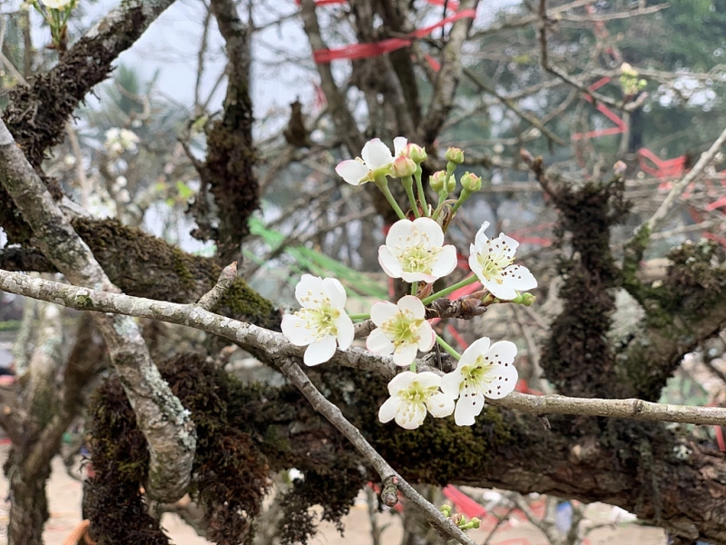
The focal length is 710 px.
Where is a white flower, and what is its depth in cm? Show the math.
Pixel: (318, 319)
Edge pixels: (317, 364), (318, 276)
Span in the image = √((318 − 317)² + (364 − 276)²) = 88 px
Actual span ≈ 3.0 cm
Depth = focal length × actual span ÷ span in the image = 710 × 3.0 ÷ 88 = 24.2 cm
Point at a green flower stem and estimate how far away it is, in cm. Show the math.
Pixel: (450, 289)
Edge pixels: (421, 302), (475, 277)
Span in the image = √((475 − 421)² + (302 − 277)²) = 60 px
Actual span ≈ 2.1 cm
Depth = focal length × actual span ÷ span in the image = 710 × 2.1 ÷ 60 = 24.9 cm
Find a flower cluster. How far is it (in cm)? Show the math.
Pixel: (410, 312)
Edge pixels: (402, 137), (432, 415)
Span in the image = √((432 − 402)² + (415 − 137)²) = 280 px
Actual span ≈ 9.4 cm
Depth = focal length × actual span ÷ span in the image = 710 × 9.4 ÷ 280 = 23.8 cm
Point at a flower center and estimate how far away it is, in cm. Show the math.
Pixel: (320, 318)
Edge pixels: (302, 308), (337, 329)
Span in the image = √((337 − 302)² + (329 − 308)²) = 41 px
Actual span ≈ 1.4 cm
Depth = focal length × actual span ÷ span in the image = 710 × 1.4 ÷ 41 = 24.2 cm
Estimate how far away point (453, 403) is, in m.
0.233
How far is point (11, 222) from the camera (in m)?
0.347
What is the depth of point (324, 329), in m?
0.242
